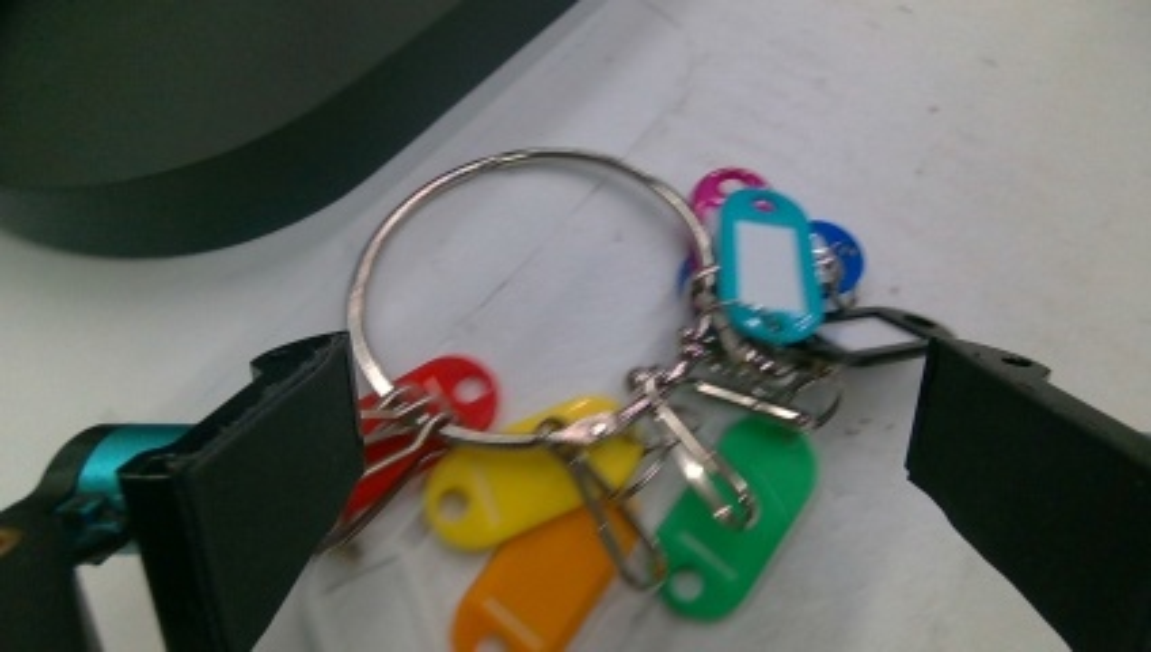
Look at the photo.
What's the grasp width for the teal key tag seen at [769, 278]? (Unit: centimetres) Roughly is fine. 2 cm or so.
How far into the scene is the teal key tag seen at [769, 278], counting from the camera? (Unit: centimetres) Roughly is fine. The camera is 13 cm from the teal key tag seen at [769, 278].
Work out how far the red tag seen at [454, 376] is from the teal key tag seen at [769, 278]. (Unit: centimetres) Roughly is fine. Somewhere around 7 cm.
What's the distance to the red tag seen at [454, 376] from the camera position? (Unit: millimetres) I'd estimate 138 mm.
